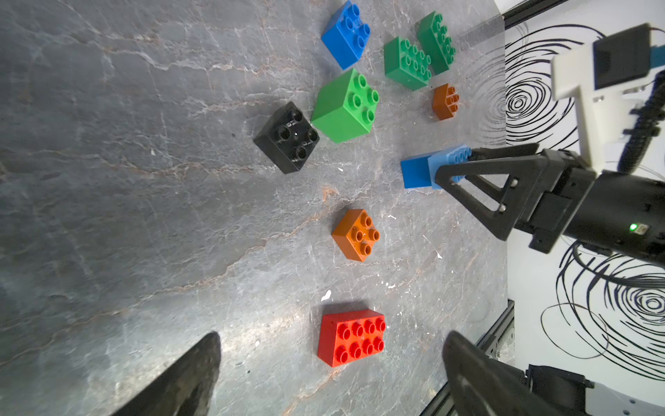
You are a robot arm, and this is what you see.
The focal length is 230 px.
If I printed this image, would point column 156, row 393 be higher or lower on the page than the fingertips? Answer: Lower.
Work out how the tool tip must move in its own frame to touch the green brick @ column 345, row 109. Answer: 0.4 inches to the right / 2.9 inches up / 4.4 inches forward.
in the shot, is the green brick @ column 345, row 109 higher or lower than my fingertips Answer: Higher.
